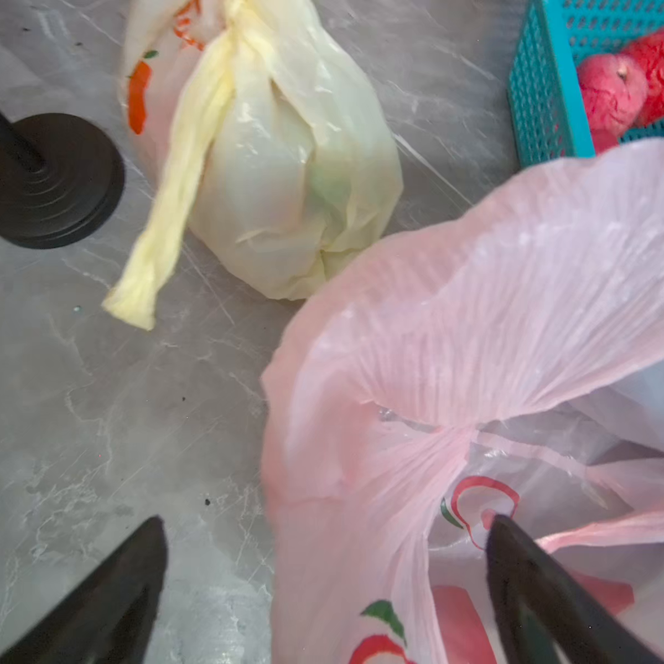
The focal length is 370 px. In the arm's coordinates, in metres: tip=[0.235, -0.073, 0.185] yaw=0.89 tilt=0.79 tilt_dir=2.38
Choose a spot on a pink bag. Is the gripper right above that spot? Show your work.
Pink bag: at (513, 310)
Going straight down, the gripper lands at: (312, 487)
Error right in the picture ≈ 0.046 m
Error up in the picture ≈ 0.051 m
Picture right, in the arm's axes = (cos(yaw), sin(yaw)) = (cos(0.89), sin(0.89)) = (0.629, 0.777)
Picture up, in the arm's axes = (-sin(yaw), cos(yaw)) = (-0.777, 0.629)
Move = error right × picture right + error up × picture up = 0.046 × (0.629, 0.777) + 0.051 × (-0.777, 0.629) = (-0.011, 0.068) m
Goal = tip + move = (0.235, -0.073) + (-0.011, 0.068) = (0.224, -0.005) m
Length of the move = √((-0.011)² + 0.068²) = 0.069 m
Lined up (within 0.02 m)? 0.069 ≥ 0.02, so no
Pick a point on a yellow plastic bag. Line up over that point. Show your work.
Yellow plastic bag: at (269, 148)
Going straight down, the gripper lands at: (312, 487)
Error right in the picture ≈ -0.028 m
Error up in the picture ≈ 0.171 m
Picture right, in the arm's axes = (cos(yaw), sin(yaw)) = (cos(0.89), sin(0.89)) = (0.629, 0.777)
Picture up, in the arm's axes = (-sin(yaw), cos(yaw)) = (-0.777, 0.629)
Move = error right × picture right + error up × picture up = -0.028 × (0.629, 0.777) + 0.171 × (-0.777, 0.629) = (-0.150, 0.086) m
Goal = tip + move = (0.235, -0.073) + (-0.150, 0.086) = (0.085, 0.013) m
Length of the move = √((-0.150)² + 0.086²) = 0.173 m
Already lined up (within 0.02 m)? 0.173 ≥ 0.02, so no
